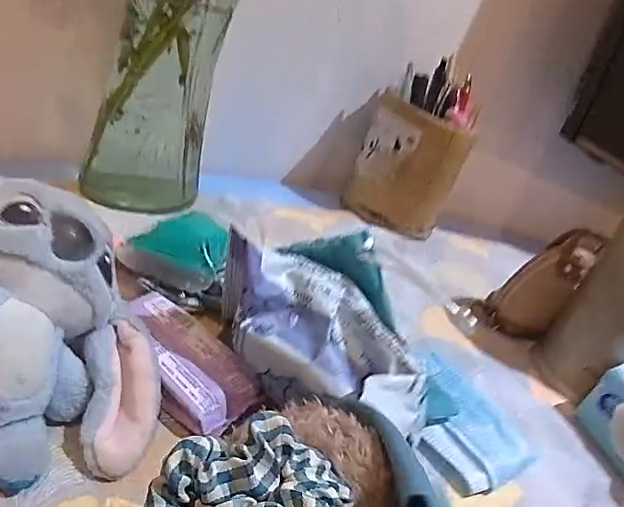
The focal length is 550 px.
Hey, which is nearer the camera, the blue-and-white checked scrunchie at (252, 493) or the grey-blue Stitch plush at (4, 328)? The blue-and-white checked scrunchie.
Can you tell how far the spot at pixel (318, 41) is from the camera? Around 46.9 cm.
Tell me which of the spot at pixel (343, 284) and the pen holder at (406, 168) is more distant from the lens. The pen holder at (406, 168).
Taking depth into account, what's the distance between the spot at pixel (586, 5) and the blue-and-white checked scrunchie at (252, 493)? Around 65.0 cm.
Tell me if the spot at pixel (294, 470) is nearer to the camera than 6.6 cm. No.
